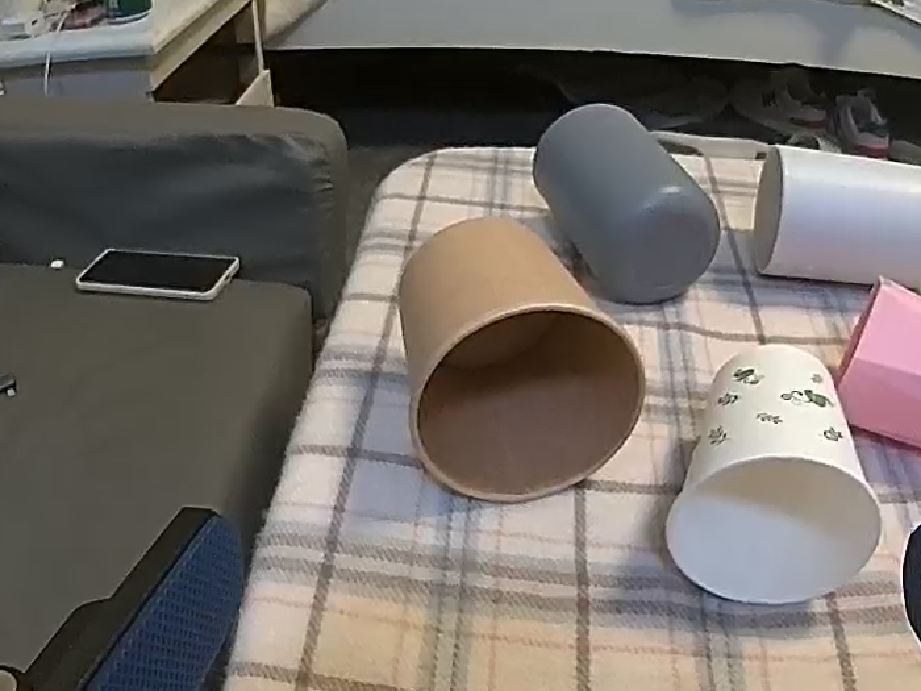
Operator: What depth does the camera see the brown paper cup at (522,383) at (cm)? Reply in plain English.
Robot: The range from the camera to the brown paper cup at (522,383) is 35.8 cm.
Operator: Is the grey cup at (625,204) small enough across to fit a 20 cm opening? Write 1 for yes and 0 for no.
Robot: 1
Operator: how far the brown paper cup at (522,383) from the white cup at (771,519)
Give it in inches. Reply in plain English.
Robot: From the brown paper cup at (522,383) to the white cup at (771,519) it is 5.4 in.
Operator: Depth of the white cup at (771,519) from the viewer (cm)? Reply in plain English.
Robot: The white cup at (771,519) appears at a camera distance of 25.9 cm.
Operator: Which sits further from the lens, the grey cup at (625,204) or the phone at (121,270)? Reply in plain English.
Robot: Checking the phone at (121,270) against the grey cup at (625,204), the farther from the camera turns out to be the phone.
